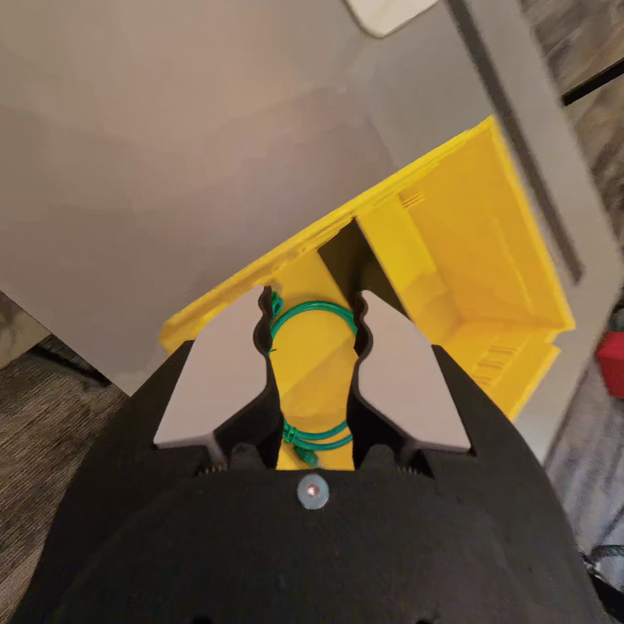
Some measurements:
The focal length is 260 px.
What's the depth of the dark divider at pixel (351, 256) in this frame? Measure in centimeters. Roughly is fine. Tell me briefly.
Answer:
Close to 22 cm.
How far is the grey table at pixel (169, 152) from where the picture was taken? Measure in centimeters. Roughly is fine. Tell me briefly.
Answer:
It's roughly 21 cm from the lens.
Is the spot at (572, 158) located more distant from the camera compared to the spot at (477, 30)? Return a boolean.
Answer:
True
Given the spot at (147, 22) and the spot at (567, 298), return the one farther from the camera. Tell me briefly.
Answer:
I think the spot at (567, 298).
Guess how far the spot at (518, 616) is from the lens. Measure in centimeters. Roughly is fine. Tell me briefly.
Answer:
4 cm from the camera.
